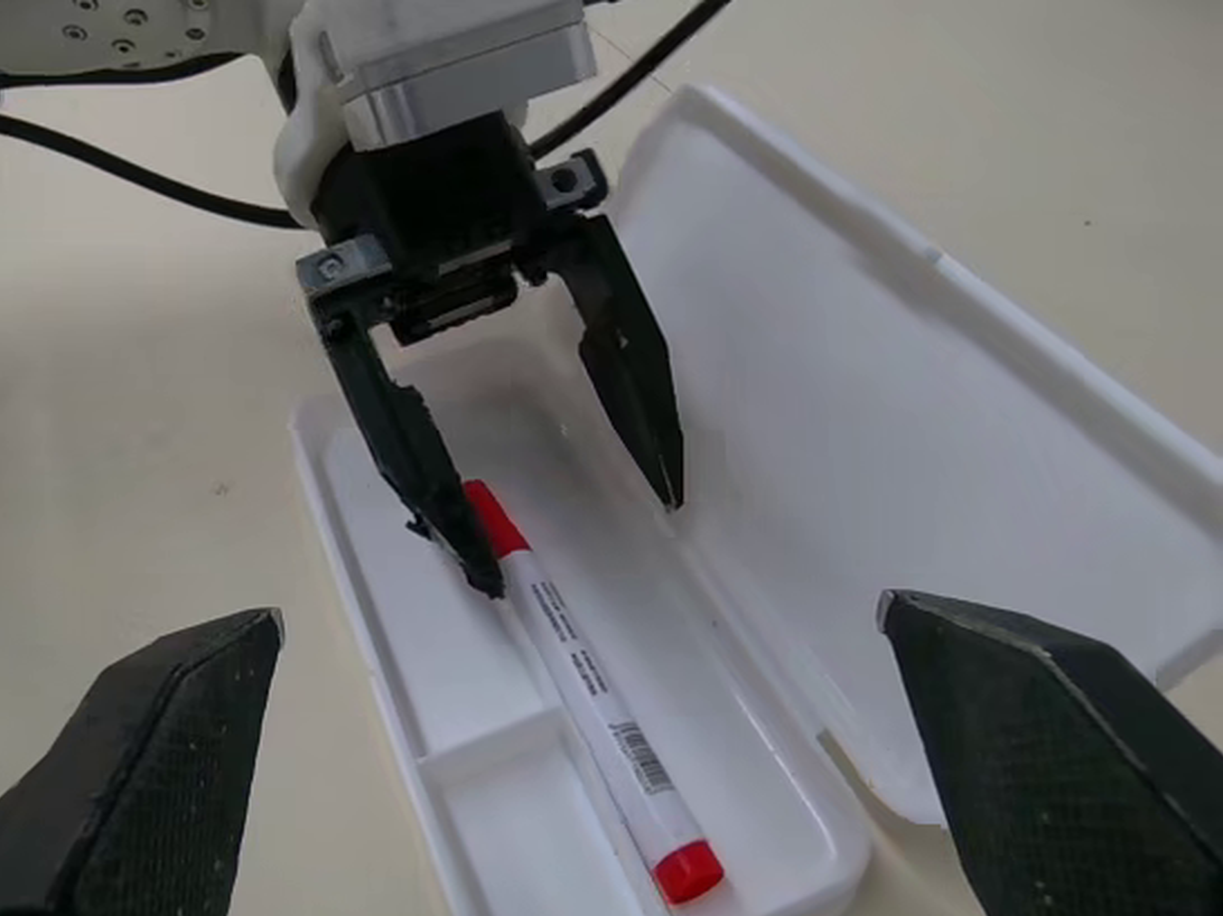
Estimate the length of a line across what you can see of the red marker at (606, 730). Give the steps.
Actual size ≈ 12.3 cm
Edges: (466, 484), (700, 894)
Apparent size = √((700 - 466)² + (894 - 484)²) = 472 px
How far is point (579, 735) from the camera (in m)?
0.215
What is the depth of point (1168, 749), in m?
0.064
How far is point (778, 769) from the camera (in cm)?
20.8
